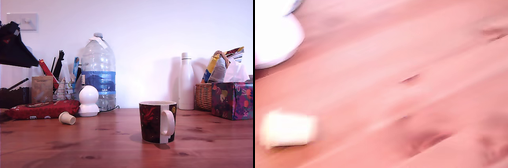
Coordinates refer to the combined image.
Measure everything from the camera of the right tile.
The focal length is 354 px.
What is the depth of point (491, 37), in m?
0.47
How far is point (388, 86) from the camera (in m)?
0.41
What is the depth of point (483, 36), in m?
0.47
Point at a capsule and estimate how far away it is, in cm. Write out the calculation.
Pixel: (288, 129)
Endpoints: (288, 112), (288, 146)
Apparent size = 146 - 112 = 34 px
True size ≈ 3.2 cm
Depth = focal length · true size / apparent size = 354 · 3.2 / 34 = 33.3 cm
